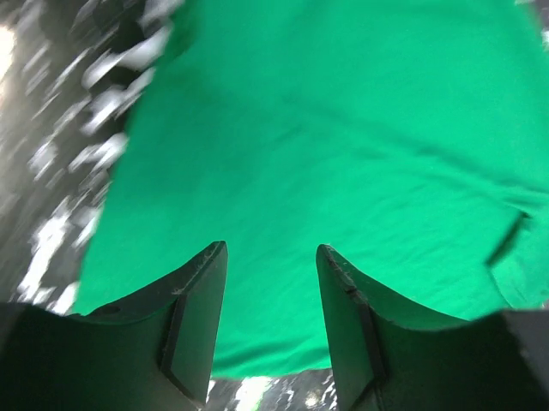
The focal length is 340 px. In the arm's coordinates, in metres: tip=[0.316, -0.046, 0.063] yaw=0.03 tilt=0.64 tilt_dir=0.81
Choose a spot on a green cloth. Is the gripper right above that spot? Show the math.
Green cloth: pixel (376, 128)
Where the gripper would land: (230, 208)
Gap right in the picture ≈ 0.097 m
Gap up in the picture ≈ 0.038 m
Picture right, in the arm's axes = (cos(yaw), sin(yaw)) = (cos(0.03), sin(0.03)) = (1.000, 0.030)
Picture up, in the arm's axes = (-sin(yaw), cos(yaw)) = (-0.030, 1.000)
Move = gap right * picture right + gap up * picture up = 0.097 * (1.000, 0.030) + 0.038 * (-0.030, 1.000) = (0.096, 0.041) m
Goal = tip + move = (0.316, -0.046) + (0.096, 0.041) = (0.412, -0.005) m
Length of the move = sqrt(0.096^2 + 0.041^2) = 0.104 m
Lined up (within 0.02 m)? 0.104 >= 0.02, so no
